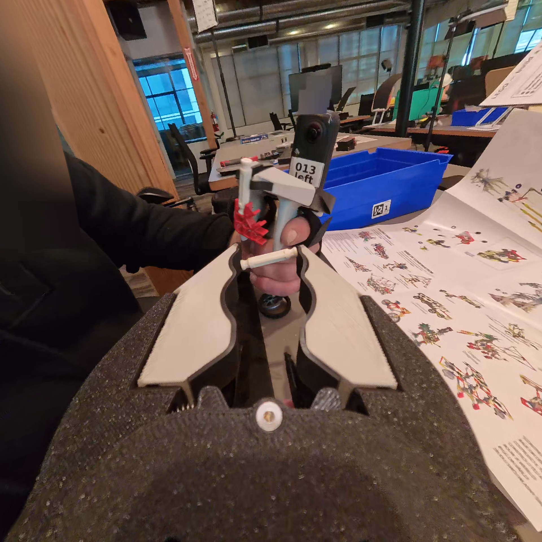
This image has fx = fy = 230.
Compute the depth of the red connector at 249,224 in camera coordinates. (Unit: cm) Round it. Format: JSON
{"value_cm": 14}

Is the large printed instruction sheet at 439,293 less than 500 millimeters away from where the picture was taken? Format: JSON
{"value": true}

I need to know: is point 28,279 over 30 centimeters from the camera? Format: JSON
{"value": false}

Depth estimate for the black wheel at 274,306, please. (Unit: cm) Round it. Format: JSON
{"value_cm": 32}

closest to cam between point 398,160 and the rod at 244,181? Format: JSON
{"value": "rod at 244,181"}

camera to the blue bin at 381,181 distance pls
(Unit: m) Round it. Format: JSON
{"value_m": 0.41}

